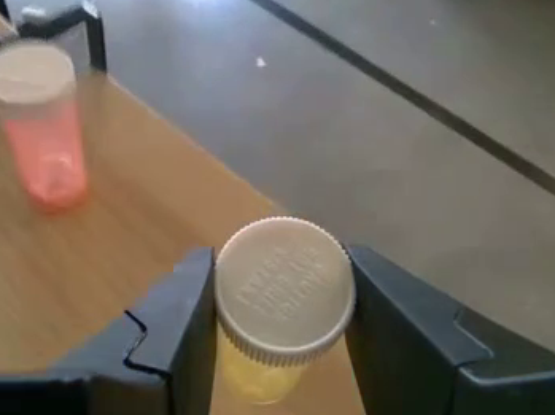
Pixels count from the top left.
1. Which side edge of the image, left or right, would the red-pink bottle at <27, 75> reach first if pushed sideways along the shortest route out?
Left
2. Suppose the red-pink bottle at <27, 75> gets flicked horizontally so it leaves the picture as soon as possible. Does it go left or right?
Left
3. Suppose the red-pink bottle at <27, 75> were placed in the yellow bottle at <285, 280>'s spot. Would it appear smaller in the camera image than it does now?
No
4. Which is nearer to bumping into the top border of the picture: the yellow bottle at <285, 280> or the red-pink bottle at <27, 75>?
The red-pink bottle
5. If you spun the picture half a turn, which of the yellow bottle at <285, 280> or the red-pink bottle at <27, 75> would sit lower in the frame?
The red-pink bottle
